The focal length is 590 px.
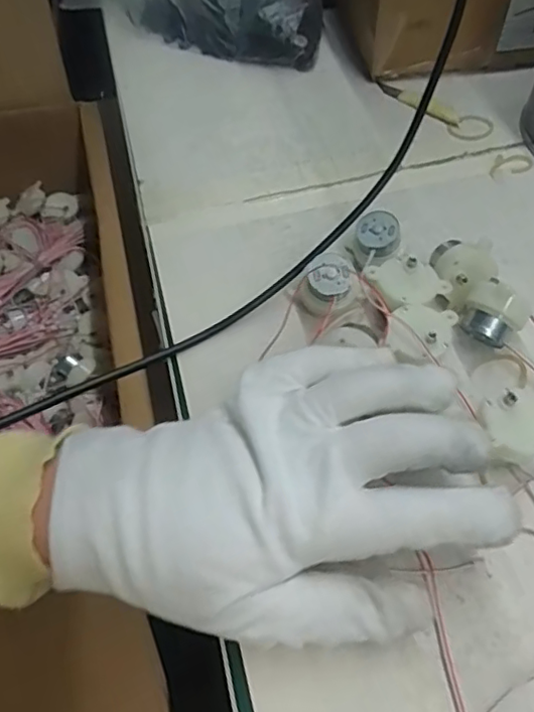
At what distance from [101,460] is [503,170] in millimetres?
313

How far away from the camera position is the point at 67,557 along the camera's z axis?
22.9 centimetres

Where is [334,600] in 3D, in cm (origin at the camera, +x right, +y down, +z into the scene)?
(2.5, 8.8, 22.2)

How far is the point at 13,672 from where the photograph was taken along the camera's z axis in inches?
13.50

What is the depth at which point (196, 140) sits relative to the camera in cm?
40.6

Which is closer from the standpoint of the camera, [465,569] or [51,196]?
[465,569]

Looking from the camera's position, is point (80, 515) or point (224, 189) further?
point (224, 189)

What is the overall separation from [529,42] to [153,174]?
0.987ft

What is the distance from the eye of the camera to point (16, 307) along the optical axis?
54.2 centimetres

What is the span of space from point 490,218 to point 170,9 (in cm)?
32.4

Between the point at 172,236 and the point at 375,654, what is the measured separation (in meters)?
0.25

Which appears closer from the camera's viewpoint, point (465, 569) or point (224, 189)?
point (465, 569)

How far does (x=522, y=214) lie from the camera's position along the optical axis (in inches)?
14.20

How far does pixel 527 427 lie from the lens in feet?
0.83

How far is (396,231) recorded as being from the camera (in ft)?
1.03

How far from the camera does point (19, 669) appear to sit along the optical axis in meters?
0.34

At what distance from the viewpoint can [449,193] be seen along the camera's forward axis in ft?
1.22

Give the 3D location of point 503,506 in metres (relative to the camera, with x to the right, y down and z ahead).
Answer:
(0.089, 0.056, 0.224)

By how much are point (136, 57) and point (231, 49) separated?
0.08 m

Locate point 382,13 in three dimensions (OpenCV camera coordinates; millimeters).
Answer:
(82, -244, 390)

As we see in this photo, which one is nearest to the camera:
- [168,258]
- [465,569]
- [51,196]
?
[465,569]

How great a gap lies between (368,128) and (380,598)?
31.3 cm

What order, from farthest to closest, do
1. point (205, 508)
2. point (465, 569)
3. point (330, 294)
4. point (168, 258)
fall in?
point (168, 258) → point (330, 294) → point (465, 569) → point (205, 508)
